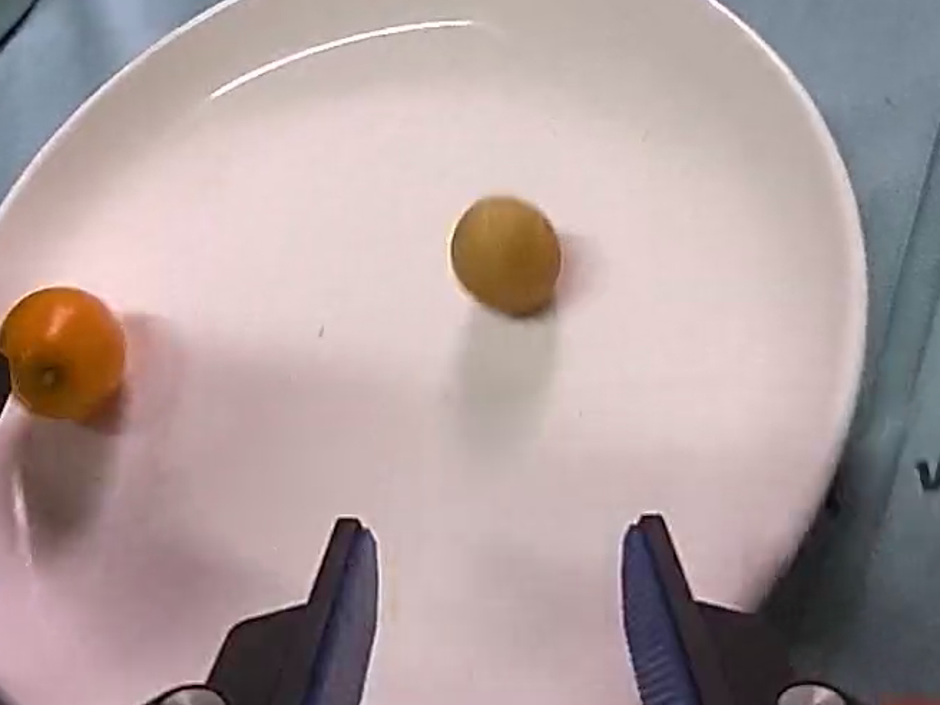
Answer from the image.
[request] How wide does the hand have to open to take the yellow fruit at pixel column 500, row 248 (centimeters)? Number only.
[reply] 2.6
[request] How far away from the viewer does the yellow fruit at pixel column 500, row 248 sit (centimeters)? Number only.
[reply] 20.2
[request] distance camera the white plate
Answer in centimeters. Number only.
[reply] 26.3
